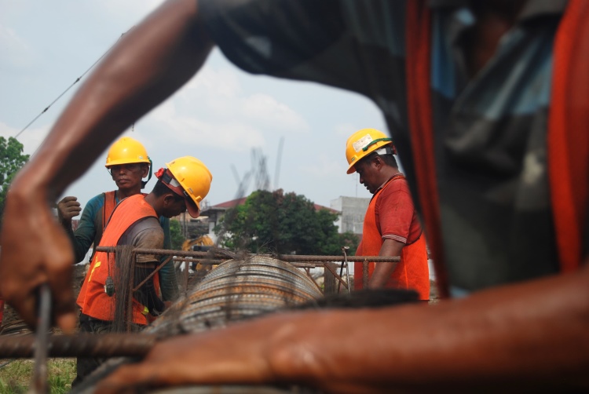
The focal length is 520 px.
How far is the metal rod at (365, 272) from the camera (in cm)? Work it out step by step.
Endpoints: (366, 260), (365, 287)
Real size ≈ 24.6 cm
Size in pixels = √((366 - 365)² + (287 - 260)²) = 27 px
Depth = focal length · real size / size in pixels = 520 · 24.6 / 27 = 473.8 cm
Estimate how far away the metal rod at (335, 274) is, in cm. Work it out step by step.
Endpoints: (323, 262), (347, 287)
Real size ≈ 31.2 cm
Size in pixels = √((347 - 323)² + (287 - 262)²) = 35 px
Depth = focal length · real size / size in pixels = 520 · 31.2 / 35 = 463.5 cm
